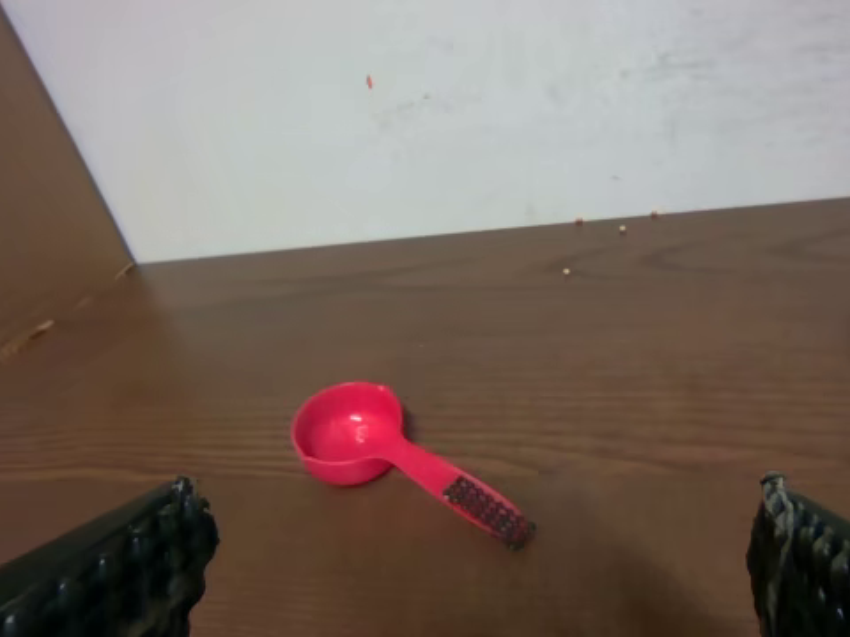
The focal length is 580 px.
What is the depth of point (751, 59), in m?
0.507
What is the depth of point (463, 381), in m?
0.400
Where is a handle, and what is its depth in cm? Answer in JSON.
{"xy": [471, 498], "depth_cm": 29.3}
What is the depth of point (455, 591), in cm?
26.5
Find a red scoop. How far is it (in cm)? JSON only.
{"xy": [349, 443], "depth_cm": 34.9}
